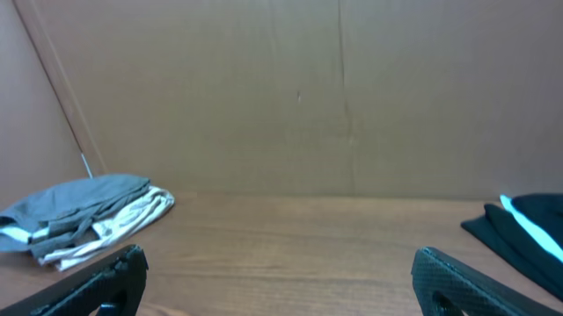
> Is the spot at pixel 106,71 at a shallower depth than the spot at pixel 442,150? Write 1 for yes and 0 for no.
0
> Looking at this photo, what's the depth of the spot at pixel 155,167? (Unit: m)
About 0.867 meters
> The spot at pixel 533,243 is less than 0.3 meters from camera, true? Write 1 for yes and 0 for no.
0
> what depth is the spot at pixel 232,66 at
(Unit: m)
About 0.651 meters
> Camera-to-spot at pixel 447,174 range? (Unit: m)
About 0.589 meters
